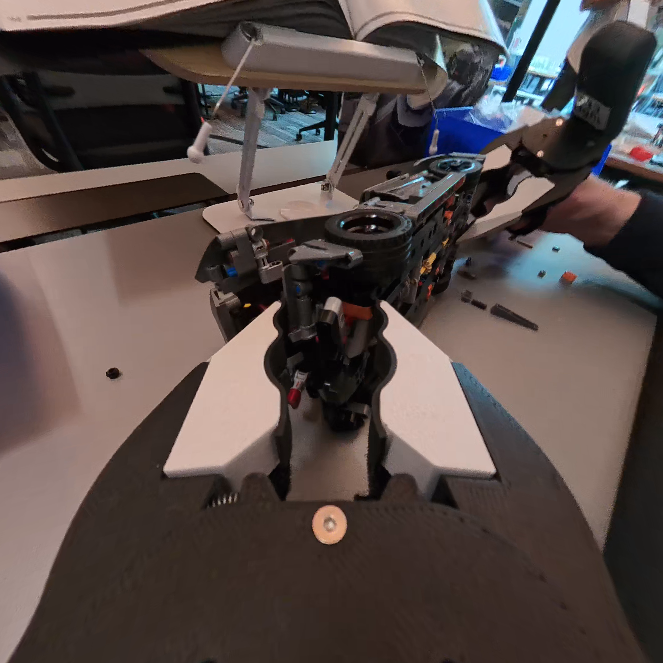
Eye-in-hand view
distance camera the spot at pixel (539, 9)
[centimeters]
about 363.3 cm

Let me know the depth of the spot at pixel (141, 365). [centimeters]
about 20.9 cm

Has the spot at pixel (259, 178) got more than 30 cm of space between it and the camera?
yes

